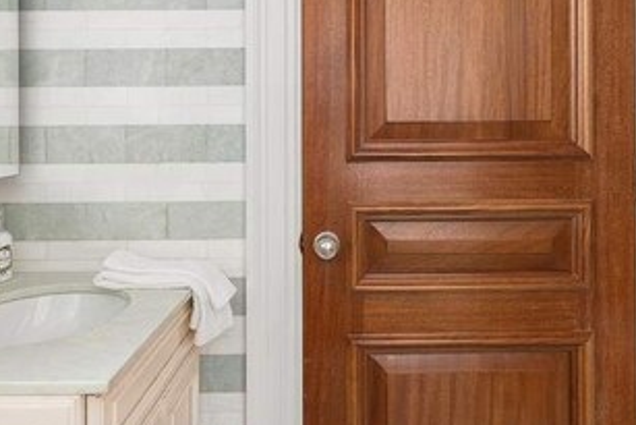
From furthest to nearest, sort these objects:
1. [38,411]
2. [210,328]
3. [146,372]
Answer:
[210,328]
[146,372]
[38,411]

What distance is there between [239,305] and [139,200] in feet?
1.12

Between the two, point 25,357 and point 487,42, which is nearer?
point 25,357

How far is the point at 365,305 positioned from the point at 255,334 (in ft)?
0.86

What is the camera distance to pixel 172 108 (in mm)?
1829

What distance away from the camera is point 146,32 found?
1812 millimetres

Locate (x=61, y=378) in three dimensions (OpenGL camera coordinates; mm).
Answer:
(-375, -240, -1207)

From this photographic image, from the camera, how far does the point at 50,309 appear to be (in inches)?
68.4

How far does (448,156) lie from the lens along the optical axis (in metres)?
1.79

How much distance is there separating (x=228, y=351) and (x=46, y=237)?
51 centimetres

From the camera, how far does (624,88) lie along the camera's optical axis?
1.75 meters

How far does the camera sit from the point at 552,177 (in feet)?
5.87

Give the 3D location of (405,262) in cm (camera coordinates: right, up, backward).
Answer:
(21, -12, -185)

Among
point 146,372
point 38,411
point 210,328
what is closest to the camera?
point 38,411

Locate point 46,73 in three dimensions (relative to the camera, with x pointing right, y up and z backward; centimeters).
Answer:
(-63, 33, -185)

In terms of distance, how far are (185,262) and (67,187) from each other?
0.34m

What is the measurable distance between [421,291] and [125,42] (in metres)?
0.91

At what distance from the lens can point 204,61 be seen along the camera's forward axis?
1.81 metres

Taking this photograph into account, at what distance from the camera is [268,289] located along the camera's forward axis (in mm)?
1842

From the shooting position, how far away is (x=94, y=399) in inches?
47.8

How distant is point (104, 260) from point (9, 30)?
1.85 feet

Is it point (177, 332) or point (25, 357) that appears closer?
point (25, 357)
